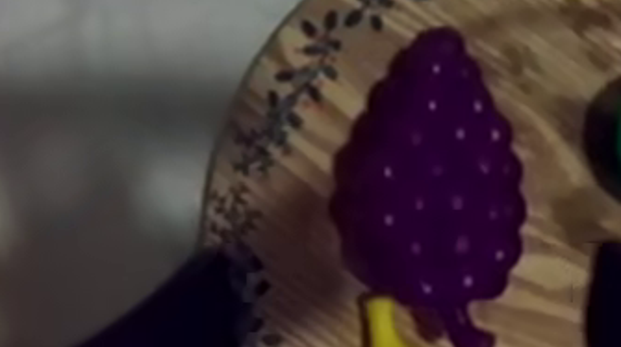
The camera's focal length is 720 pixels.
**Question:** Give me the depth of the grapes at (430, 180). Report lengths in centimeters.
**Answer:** About 27.1 centimeters.

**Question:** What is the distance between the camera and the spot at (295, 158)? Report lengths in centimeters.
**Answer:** 31.3 centimeters, roughly.

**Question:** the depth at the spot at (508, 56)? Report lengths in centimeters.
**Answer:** Roughly 32.3 centimeters from the viewpoint.

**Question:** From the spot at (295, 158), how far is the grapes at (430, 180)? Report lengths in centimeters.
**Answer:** It's about 6.8 centimeters.

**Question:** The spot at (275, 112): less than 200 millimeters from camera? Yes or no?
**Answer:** no

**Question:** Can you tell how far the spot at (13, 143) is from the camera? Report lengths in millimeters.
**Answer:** 318 millimeters or so.

